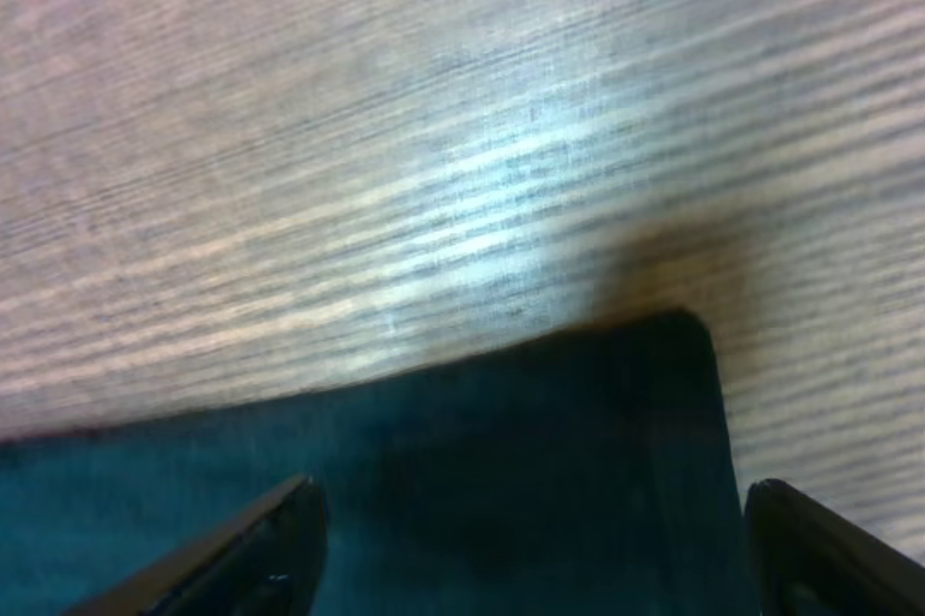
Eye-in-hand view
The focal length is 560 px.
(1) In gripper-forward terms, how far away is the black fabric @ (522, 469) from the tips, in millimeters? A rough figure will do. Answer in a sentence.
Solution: That'd be 34 mm.
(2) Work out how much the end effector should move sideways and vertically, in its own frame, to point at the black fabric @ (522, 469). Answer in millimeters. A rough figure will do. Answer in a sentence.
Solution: The in-plane displacement from the gripper axis to the black fabric @ (522, 469) amounts to 3 mm to the left and 21 mm down.
